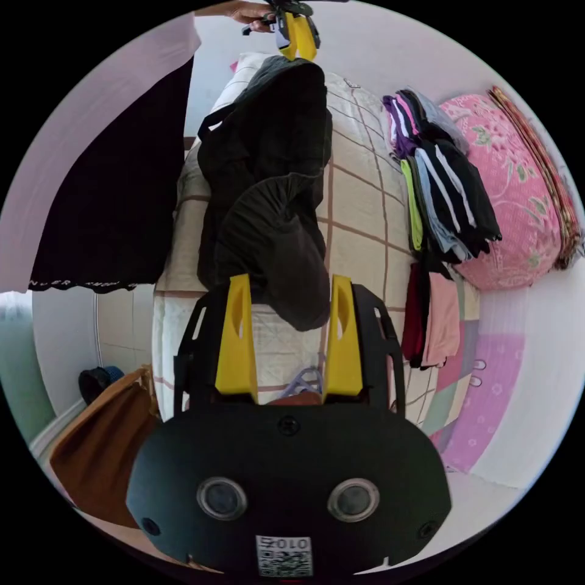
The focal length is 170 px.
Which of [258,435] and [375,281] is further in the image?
[375,281]

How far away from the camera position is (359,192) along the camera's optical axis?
0.446 metres

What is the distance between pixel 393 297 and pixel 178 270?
59.5cm

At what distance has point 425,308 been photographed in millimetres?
450

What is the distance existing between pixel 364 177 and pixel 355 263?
321 mm

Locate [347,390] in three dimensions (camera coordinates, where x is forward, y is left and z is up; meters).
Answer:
(0.060, -0.022, -0.037)

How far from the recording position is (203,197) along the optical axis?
0.303m

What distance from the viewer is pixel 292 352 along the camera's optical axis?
37.5 cm

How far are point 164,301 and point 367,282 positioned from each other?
0.499 m

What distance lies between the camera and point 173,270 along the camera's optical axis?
29.0 centimetres

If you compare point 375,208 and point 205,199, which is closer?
point 205,199

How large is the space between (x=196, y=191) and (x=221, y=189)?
3.89 inches

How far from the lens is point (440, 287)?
443mm

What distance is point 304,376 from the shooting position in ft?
1.259

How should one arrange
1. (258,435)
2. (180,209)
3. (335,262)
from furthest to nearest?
(335,262), (180,209), (258,435)

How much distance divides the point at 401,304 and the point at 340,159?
20.68 inches

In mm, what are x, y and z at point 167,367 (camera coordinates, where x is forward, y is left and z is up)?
(276, 258, -140)

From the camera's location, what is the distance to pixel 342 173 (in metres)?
0.423

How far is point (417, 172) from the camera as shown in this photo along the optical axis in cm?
42.3

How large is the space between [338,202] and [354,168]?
186 millimetres

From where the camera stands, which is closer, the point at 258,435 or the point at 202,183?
the point at 258,435

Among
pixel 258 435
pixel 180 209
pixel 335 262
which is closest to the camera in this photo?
pixel 258 435

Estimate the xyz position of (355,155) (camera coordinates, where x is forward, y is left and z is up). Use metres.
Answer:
(0.448, -0.220, 0.506)
